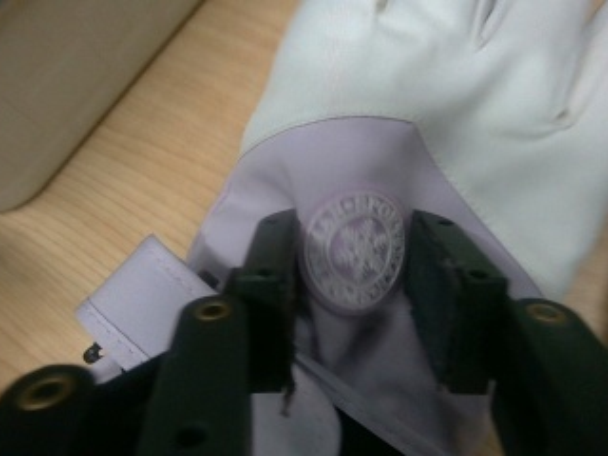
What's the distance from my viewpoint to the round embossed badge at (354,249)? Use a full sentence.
Seen from the camera, the round embossed badge at (354,249) lies at a depth of 101 mm.
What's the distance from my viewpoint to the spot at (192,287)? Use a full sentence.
Seen from the camera, the spot at (192,287) lies at a depth of 94 mm.
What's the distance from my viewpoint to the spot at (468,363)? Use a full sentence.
Seen from the camera, the spot at (468,363) lies at a depth of 75 mm.
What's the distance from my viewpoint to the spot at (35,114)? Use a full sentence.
Seen from the camera, the spot at (35,114) lies at a depth of 194 mm.
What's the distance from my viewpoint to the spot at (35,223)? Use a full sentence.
Seen from the camera, the spot at (35,223) lies at a depth of 211 mm.
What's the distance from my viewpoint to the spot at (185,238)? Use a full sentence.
Seen from the camera, the spot at (185,238) lies at a depth of 190 mm.
